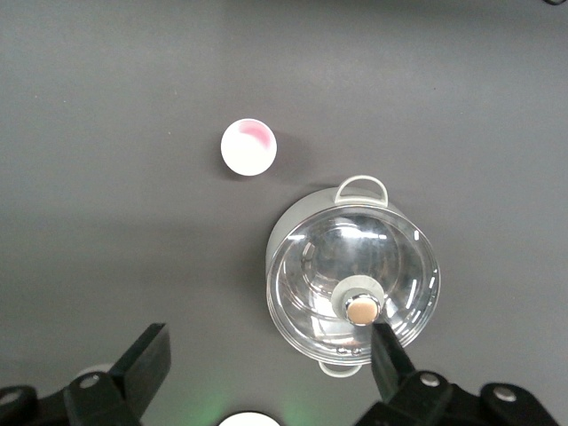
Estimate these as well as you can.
The range from the camera to the silver pot is 43.4 cm.
The physical width of the pink cup comes out to 8.1 cm.
The pink cup is at a depth of 51.2 cm.
